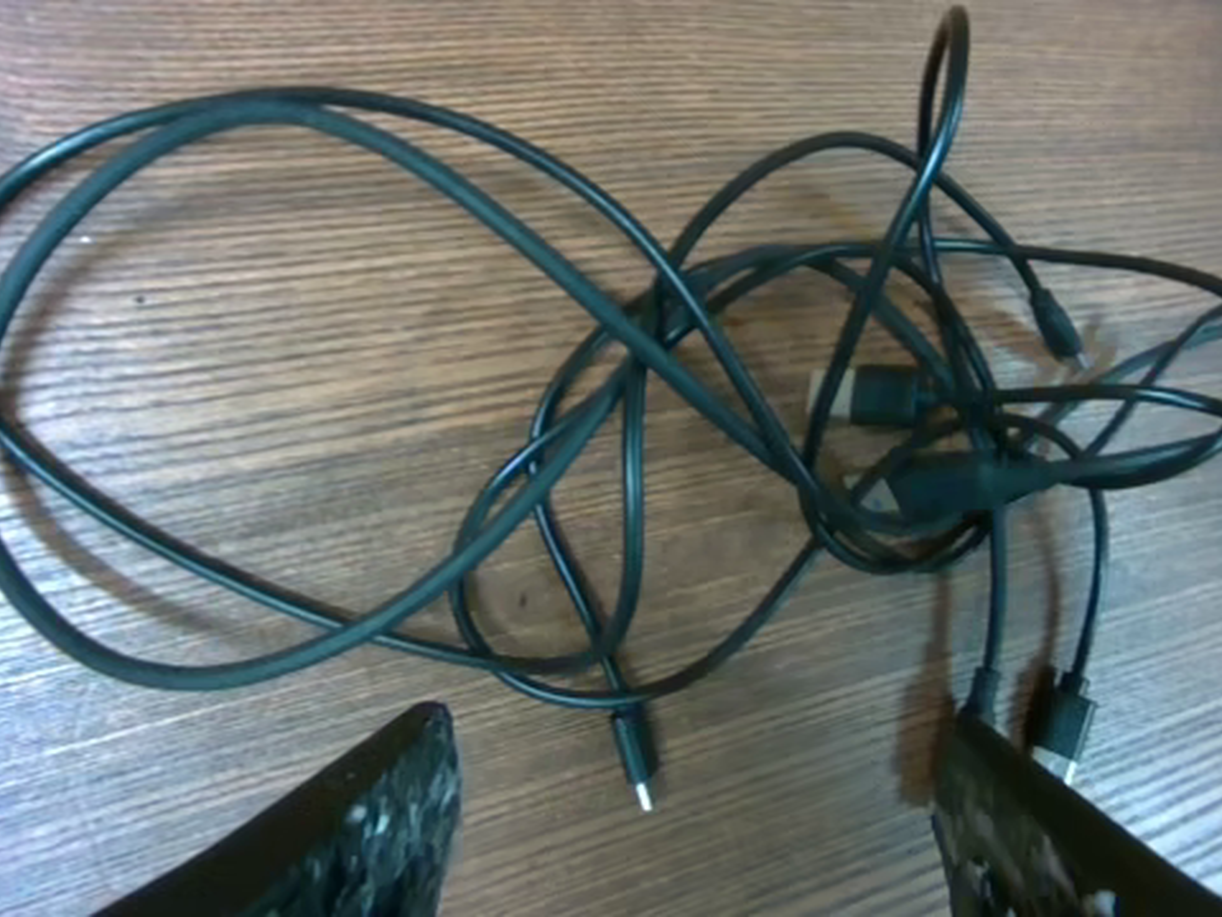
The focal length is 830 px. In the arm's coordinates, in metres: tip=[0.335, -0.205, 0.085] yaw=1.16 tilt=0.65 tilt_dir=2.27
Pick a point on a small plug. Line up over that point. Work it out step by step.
Small plug: pixel (632, 727)
Going straight down, the gripper lands at: (571, 658)
Offset right in the image: about 0.014 m
Offset up in the image: about -0.016 m
Image right, in the arm's axes = (cos(yaw), sin(yaw)) = (cos(1.16), sin(1.16)) = (0.399, 0.917)
Image up, in the arm's axes = (-sin(yaw), cos(yaw)) = (-0.917, 0.399)
Move = offset right * image right + offset up * image up = 0.014 * (0.399, 0.917) + (-0.016) * (-0.917, 0.399) = (0.020, 0.006) m
New position = tip + move = (0.335, -0.205) + (0.020, 0.006) = (0.355, -0.199) m
Length of the move = sqrt(0.020^2 + 0.006^2) = 0.021 m
Already lined up (within 0.02 m)? 0.021 >= 0.02, so no
